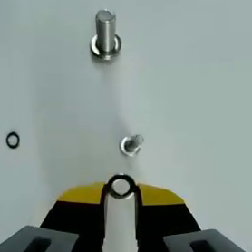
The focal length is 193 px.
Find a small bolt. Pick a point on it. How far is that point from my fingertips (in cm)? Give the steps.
Where the fingertips would meet: pixel (119, 189), depth ≈ 12.5 cm
Small bolt: pixel (131, 143), depth ≈ 19.5 cm
Ahead = object depth - fingertip depth = 19.5 - 12.5 = 7.0 cm
Right of the fingertips ≈ 1.5 cm
Down from the fingertips ≈ -1.9 cm
Total distance = √(ahead² + right² + down²) = √(7.0² + 1.5² + (-1.9)²) = 7.4 cm
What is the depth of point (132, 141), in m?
0.196
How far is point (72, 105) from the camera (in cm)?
20.6
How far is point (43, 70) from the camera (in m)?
0.218
